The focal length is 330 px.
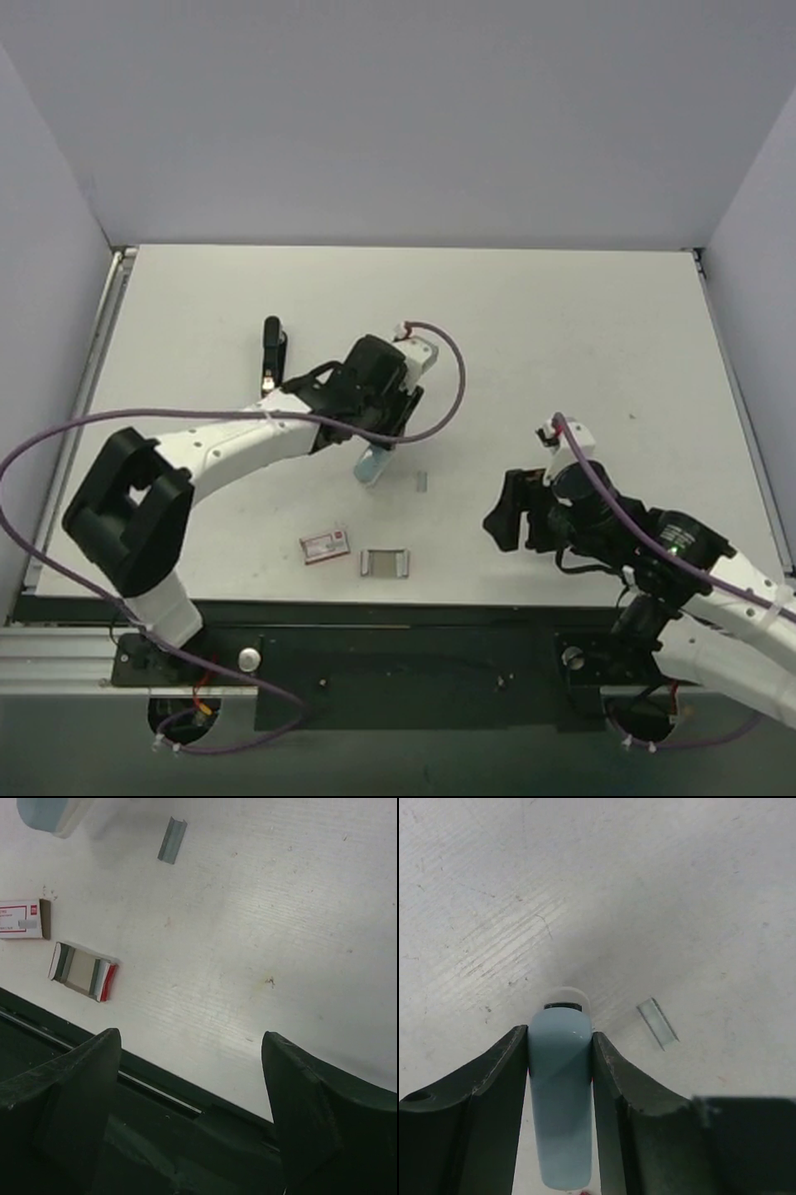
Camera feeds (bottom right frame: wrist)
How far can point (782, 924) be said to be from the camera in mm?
229

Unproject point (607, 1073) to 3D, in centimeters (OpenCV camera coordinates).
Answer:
(0.3, 2.2, 9.3)

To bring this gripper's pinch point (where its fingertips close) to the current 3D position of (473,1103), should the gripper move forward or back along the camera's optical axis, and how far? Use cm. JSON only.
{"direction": "back", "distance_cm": 8.0}

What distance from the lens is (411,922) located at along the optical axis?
204 mm

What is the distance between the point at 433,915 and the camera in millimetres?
205

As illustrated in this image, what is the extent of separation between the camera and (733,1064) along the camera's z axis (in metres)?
0.244

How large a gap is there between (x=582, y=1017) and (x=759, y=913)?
0.158 metres

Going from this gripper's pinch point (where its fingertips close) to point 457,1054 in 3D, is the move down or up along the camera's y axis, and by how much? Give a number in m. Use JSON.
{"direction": "down", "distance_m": 0.022}

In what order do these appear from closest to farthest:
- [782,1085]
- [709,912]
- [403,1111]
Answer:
1. [403,1111]
2. [709,912]
3. [782,1085]

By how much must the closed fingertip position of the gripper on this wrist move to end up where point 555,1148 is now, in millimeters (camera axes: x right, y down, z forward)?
(-3, 55, 7)

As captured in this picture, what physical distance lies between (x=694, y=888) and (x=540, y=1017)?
0.145 metres

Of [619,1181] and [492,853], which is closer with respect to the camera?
[619,1181]

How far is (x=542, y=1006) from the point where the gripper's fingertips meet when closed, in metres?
0.078

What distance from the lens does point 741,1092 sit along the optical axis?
24.9cm

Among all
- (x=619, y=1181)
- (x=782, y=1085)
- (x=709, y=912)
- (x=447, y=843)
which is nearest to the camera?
(x=619, y=1181)

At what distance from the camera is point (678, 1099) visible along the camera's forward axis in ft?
0.249

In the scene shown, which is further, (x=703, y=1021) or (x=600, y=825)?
(x=703, y=1021)

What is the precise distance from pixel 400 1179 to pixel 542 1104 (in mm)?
100

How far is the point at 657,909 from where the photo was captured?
21.9 cm

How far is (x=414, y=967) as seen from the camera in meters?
0.209

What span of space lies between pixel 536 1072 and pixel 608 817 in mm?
165

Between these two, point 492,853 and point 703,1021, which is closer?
point 492,853

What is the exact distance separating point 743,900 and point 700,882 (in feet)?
0.104

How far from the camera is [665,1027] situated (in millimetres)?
234

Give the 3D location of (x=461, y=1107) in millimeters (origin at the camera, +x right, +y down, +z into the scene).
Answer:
(-27, 22, 61)

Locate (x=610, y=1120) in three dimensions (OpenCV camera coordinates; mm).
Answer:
(3, 29, 76)

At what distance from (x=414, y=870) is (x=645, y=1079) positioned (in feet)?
0.655
